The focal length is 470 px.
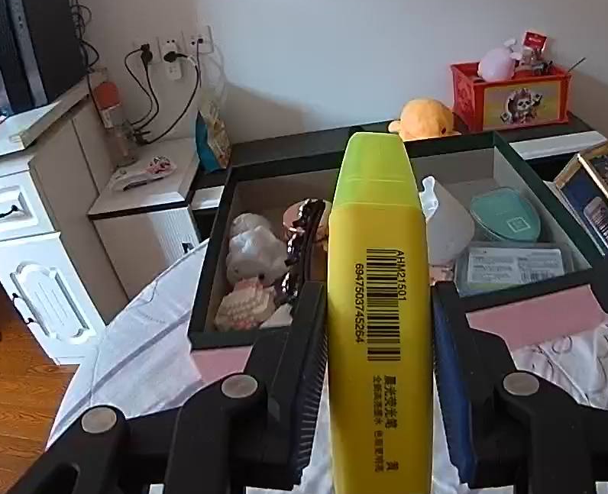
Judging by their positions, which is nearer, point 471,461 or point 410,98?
point 471,461

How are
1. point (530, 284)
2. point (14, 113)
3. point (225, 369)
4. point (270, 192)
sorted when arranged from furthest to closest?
point (14, 113)
point (270, 192)
point (225, 369)
point (530, 284)

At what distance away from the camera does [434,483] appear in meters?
0.24

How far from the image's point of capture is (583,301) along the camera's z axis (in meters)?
0.28

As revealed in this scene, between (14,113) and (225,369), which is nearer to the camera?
(225,369)

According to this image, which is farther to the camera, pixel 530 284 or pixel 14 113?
pixel 14 113

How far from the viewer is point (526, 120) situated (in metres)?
1.25

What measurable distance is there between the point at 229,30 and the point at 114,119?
443 mm

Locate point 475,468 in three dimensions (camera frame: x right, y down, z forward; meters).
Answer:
(0.027, 0.038, 0.068)

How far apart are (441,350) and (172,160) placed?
132.8cm

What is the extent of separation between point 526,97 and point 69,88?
1.34m

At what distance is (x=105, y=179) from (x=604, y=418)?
4.657 feet

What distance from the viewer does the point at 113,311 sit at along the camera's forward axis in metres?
1.29

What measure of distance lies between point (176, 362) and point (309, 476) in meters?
0.14

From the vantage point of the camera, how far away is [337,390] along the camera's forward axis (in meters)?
0.10

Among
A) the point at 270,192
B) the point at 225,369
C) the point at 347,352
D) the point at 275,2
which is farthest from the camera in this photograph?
the point at 275,2

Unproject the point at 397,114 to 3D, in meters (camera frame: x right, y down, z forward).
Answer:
(0.300, -0.429, 1.461)

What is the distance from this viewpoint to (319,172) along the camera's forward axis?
478mm

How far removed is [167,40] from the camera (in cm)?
131.2

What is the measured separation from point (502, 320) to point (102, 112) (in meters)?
1.33

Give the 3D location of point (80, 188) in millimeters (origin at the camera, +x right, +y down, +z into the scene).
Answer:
(-615, -138, 1180)

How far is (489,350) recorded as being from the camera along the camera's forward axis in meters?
0.09

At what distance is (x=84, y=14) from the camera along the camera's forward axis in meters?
1.25
